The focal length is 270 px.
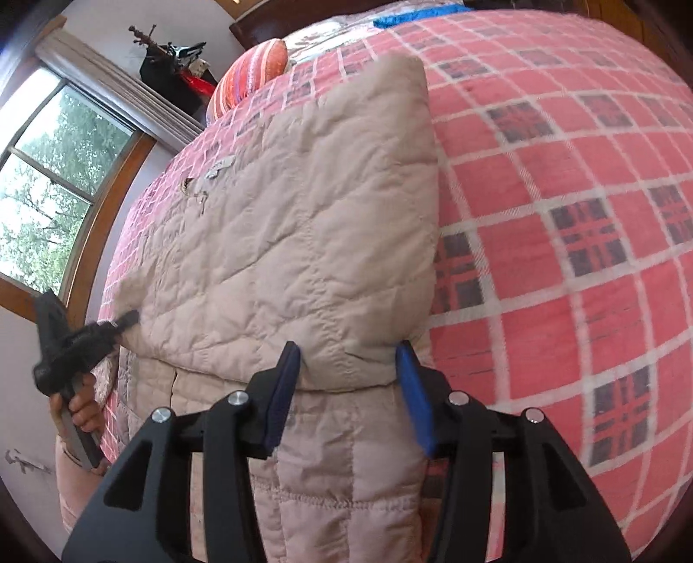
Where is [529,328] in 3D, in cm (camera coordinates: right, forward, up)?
(8.8, 10.6, -2.1)

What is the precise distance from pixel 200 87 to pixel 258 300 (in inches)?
89.63

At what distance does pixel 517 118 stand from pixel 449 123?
56 mm

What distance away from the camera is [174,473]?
4.7 cm

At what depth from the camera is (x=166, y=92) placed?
1271 mm

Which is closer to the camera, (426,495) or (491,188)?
(426,495)

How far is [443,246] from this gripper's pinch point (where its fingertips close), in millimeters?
79

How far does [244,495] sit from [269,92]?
55.5 cm

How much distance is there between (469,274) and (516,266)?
0.03m

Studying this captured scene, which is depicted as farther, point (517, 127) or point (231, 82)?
point (231, 82)

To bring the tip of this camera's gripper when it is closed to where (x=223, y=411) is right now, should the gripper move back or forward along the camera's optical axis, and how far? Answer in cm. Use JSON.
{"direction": "back", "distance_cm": 6.0}

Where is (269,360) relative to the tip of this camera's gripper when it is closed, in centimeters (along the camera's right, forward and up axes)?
(-4.5, 1.1, -0.6)

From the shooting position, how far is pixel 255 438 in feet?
0.21

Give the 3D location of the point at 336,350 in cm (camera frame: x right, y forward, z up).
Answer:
(-0.5, 11.9, -3.0)

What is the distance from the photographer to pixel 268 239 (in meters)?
0.17

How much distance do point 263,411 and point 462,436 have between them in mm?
60

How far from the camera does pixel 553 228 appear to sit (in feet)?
0.36

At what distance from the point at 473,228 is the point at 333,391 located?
0.380 feet

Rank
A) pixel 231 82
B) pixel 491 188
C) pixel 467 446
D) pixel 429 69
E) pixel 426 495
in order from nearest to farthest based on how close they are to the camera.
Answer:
1. pixel 467 446
2. pixel 426 495
3. pixel 491 188
4. pixel 429 69
5. pixel 231 82

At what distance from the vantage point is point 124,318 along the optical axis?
0.800 ft

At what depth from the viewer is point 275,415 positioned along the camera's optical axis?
0.08 meters

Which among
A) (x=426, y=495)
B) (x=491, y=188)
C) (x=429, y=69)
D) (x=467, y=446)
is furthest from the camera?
(x=429, y=69)

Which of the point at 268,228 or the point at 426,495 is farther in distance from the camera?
the point at 268,228

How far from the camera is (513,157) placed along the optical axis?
13.3cm

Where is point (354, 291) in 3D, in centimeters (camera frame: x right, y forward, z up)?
(0.3, 12.0, -0.3)

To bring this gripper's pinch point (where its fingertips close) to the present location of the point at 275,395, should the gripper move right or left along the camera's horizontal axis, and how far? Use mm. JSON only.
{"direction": "left", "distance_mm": 26}

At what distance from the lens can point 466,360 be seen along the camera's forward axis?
118mm
